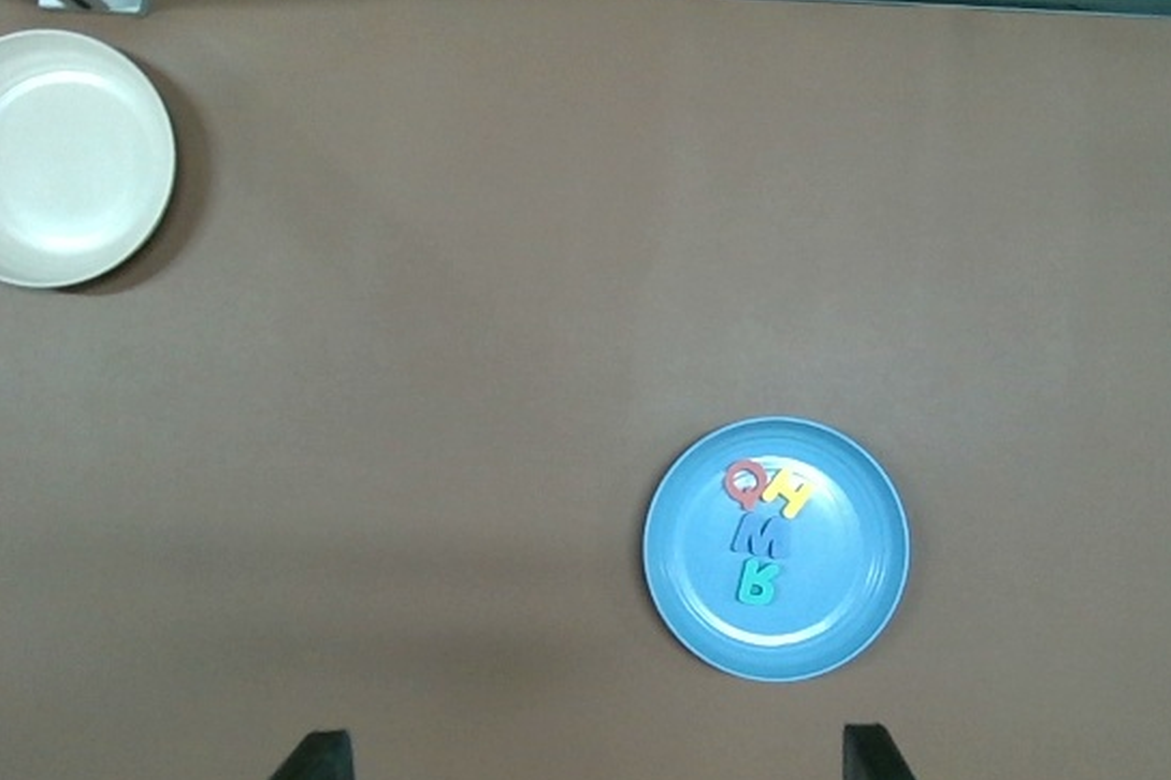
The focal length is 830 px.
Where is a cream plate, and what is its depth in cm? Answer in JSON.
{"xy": [71, 162], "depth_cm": 64.4}
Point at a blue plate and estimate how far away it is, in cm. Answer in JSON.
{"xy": [776, 529], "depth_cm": 63.5}
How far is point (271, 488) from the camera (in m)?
0.647
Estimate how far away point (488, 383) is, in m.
0.646
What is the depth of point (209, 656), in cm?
64.5
